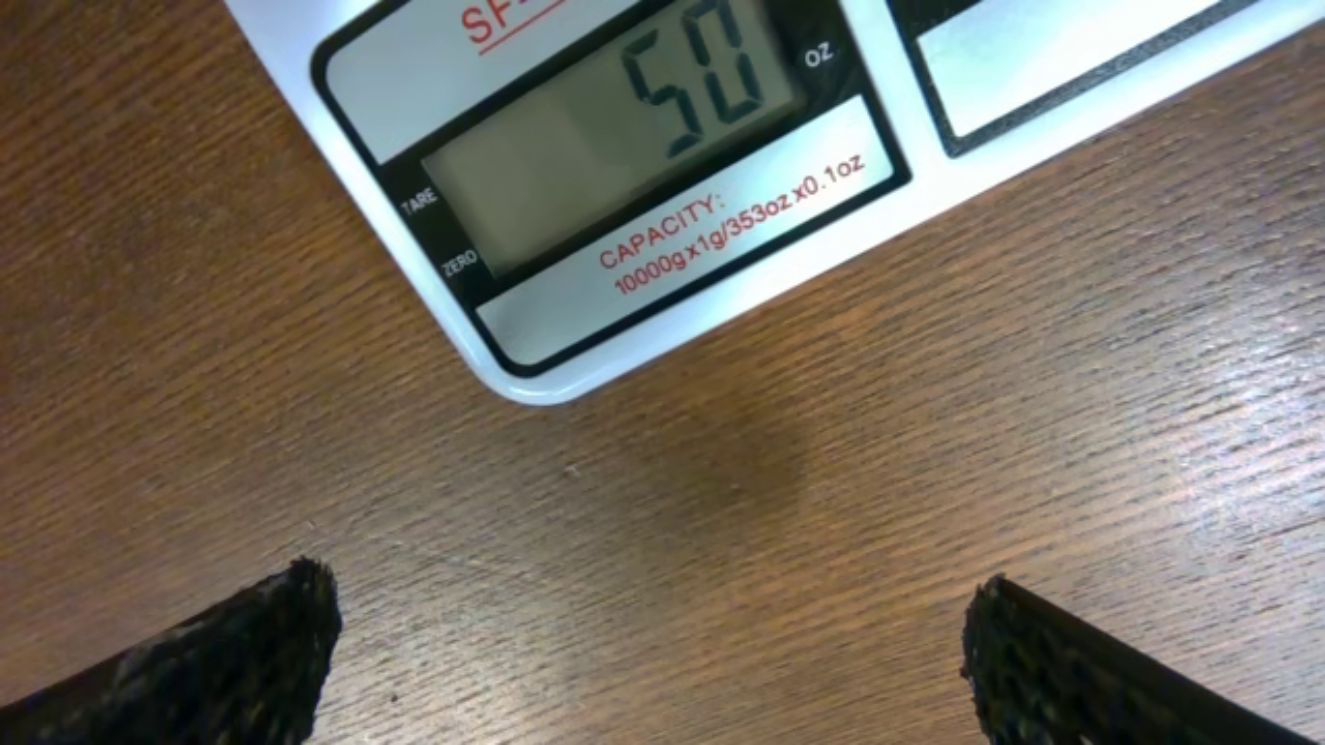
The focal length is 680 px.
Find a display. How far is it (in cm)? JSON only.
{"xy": [684, 85], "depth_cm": 9.2}
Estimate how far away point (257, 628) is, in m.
0.078
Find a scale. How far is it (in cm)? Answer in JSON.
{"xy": [617, 162], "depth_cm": 9.6}
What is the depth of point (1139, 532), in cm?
12.0
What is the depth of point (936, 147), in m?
0.094
